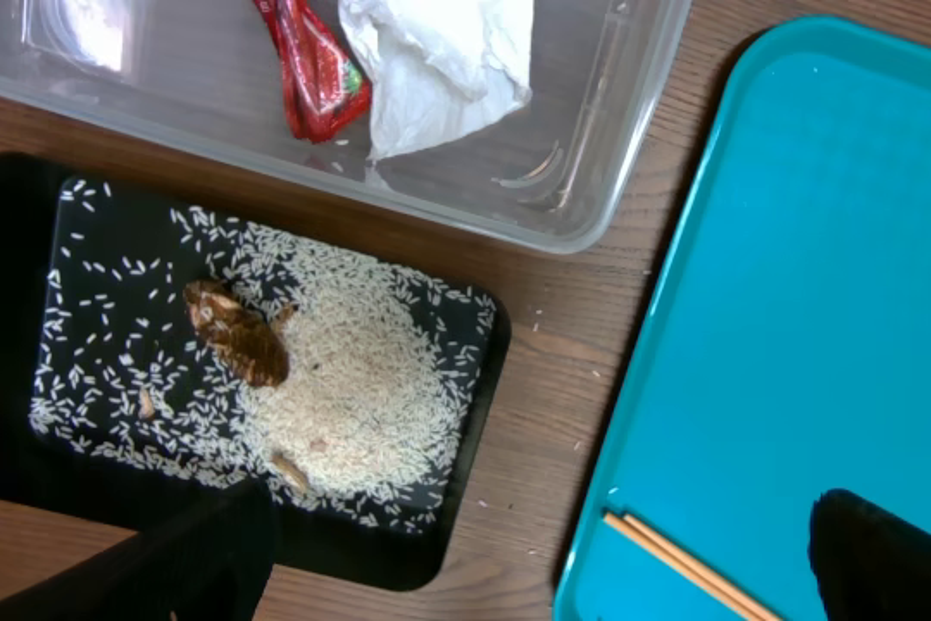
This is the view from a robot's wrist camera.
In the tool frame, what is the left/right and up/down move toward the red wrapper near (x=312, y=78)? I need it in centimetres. left 11.5 and up 5.5
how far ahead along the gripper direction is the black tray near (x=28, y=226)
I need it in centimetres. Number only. 22.2
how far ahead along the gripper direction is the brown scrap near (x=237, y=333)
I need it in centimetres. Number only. 19.8
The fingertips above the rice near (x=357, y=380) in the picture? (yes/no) no
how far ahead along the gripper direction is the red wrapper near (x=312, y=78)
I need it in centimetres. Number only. 22.5
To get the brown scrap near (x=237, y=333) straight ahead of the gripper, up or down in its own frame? down
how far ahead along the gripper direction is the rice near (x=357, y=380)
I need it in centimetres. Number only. 20.8
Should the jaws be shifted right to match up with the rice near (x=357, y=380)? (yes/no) no
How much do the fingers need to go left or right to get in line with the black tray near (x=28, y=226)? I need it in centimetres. left 28.4
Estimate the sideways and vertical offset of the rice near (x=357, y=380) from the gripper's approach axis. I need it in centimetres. left 11.1 and down 10.9
